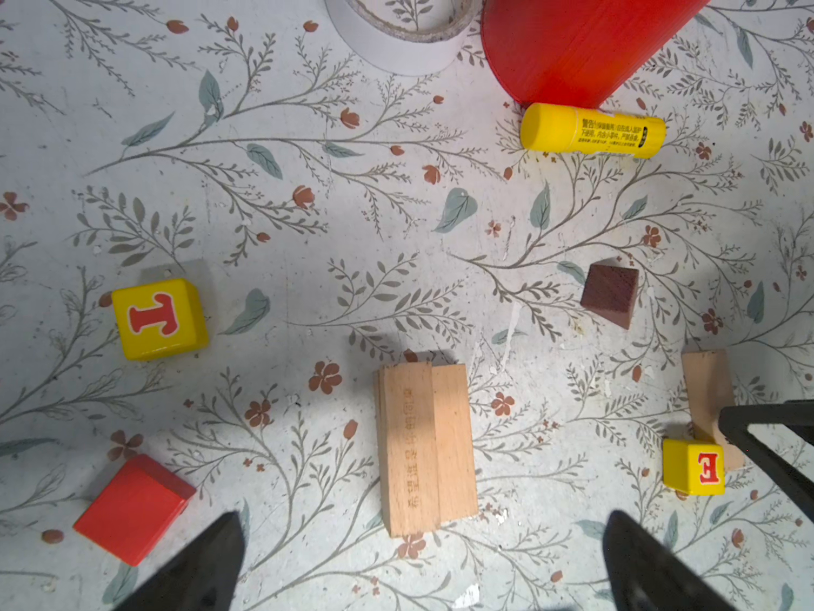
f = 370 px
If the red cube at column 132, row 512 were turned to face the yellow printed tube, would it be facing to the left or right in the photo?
right
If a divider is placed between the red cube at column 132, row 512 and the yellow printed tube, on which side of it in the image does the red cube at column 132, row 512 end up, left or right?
left
